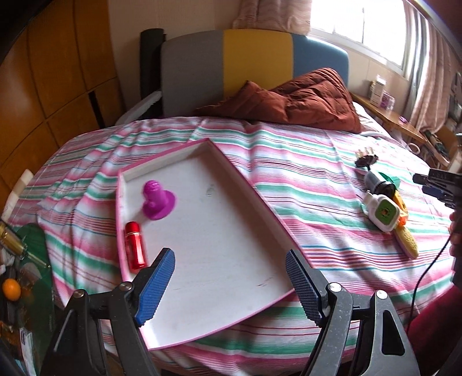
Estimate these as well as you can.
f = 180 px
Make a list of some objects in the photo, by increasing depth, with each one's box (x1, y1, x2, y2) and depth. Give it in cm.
1. red cylindrical bottle: [125, 221, 147, 271], 17.9 cm
2. white tray: [116, 139, 299, 349], 20.9 cm
3. purple plastic toy: [143, 180, 175, 220], 23.9 cm
4. brown quilted blanket: [195, 68, 361, 133], 43.2 cm

